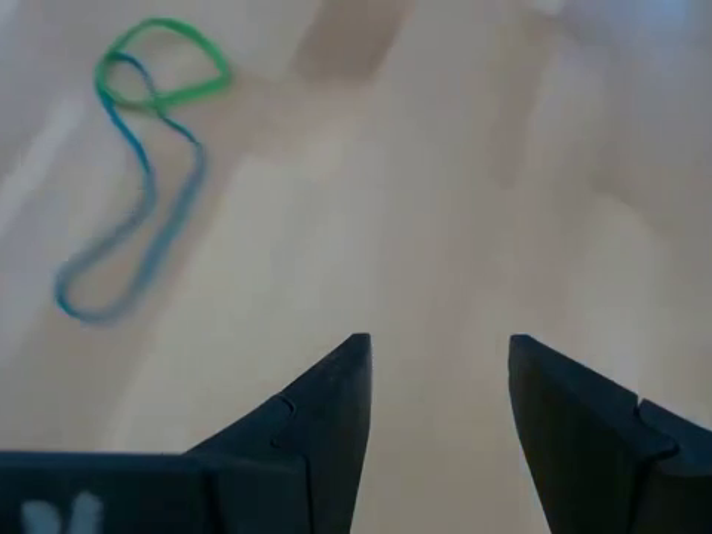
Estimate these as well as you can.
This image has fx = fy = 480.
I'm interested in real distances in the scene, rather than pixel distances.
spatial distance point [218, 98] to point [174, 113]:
0.024 m
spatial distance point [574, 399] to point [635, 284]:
0.216 m
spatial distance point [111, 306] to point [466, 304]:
0.165 m
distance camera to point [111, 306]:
0.218 m
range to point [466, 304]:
0.237 m
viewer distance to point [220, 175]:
0.242 m
